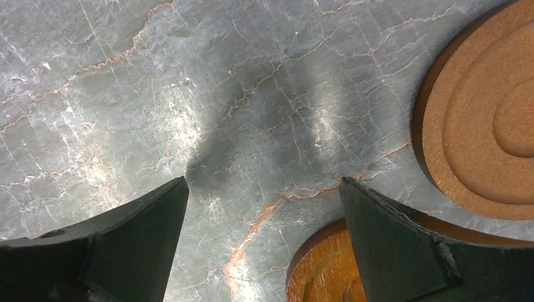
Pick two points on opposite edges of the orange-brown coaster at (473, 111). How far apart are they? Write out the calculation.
Real size ≈ 9.2 cm
Edge pixels: (472, 24), (472, 211)
Apparent size = 211 - 24 = 187 px
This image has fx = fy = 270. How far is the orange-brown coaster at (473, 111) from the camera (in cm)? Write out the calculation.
Distance = focal length × real size / apparent size = 270 × 9.2 / 187 = 13.3 cm
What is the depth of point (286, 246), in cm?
16.8
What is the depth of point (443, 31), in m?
0.127
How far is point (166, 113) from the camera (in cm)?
14.6
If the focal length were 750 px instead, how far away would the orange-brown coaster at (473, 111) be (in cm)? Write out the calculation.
Distance = focal length × real size / apparent size = 750 × 9.2 / 187 = 36.9 cm
